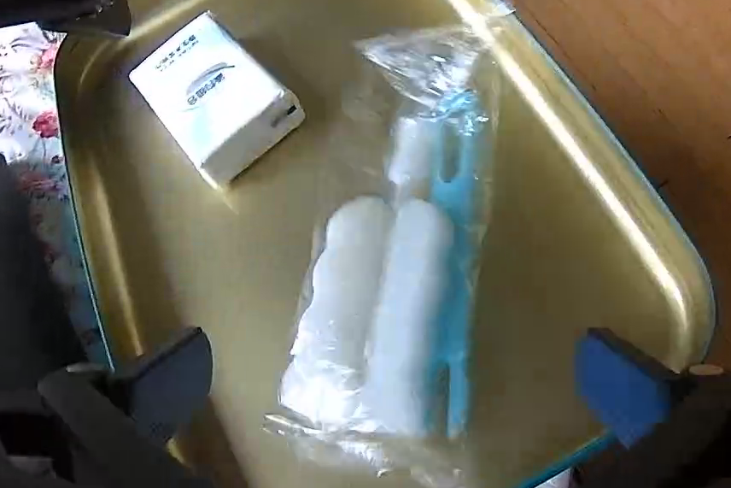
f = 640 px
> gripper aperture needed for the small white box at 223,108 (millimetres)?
About 47 millimetres across.
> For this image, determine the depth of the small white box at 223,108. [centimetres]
25.6 centimetres or so.
